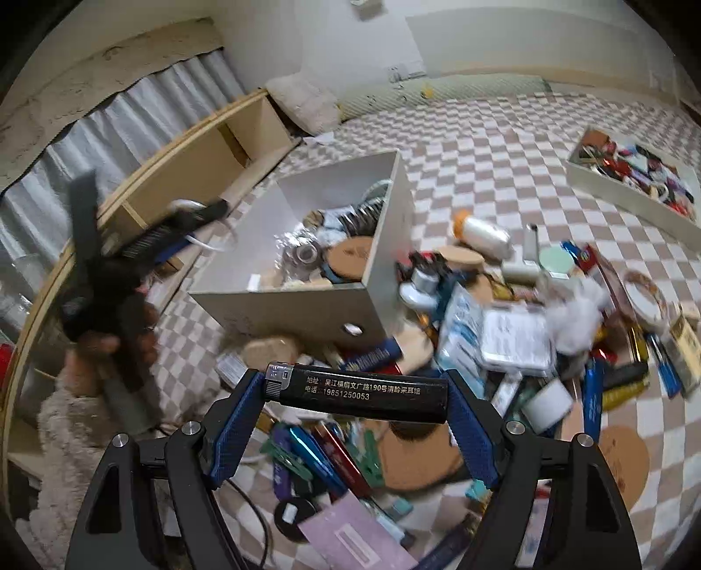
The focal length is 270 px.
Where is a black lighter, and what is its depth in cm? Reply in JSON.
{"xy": [357, 393], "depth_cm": 10.5}
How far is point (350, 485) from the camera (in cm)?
20.1
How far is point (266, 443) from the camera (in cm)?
25.3
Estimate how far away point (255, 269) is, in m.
0.46
